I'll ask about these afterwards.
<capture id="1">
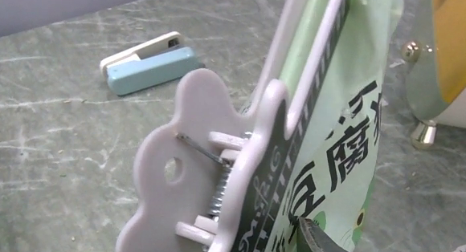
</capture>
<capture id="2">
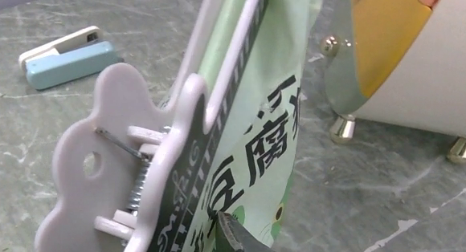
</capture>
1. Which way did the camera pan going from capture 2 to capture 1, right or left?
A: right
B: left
B
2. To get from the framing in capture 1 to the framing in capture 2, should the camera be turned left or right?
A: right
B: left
A
